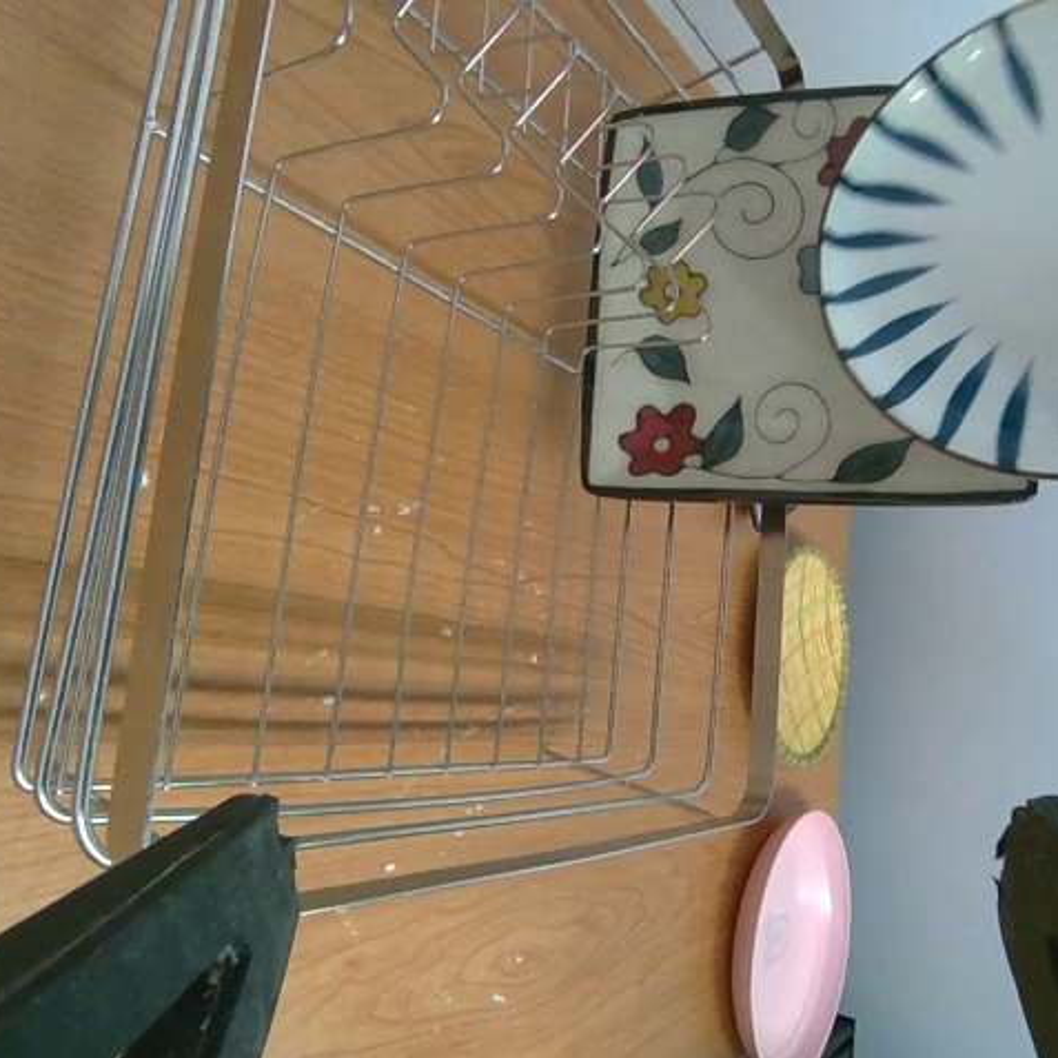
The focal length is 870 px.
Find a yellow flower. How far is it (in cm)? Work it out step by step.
Pixel: (670, 289)
Edge pixels: (639, 292), (699, 292)
Size in the image = 699 - 639 = 60 px
Real size ≈ 3.1 cm
Distance = focal length × real size / size in the image = 870 × 3.1 / 60 = 45.0 cm
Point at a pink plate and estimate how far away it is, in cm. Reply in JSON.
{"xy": [792, 926], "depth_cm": 69.2}
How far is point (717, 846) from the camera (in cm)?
60.8
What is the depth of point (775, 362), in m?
0.426
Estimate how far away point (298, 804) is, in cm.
32.6
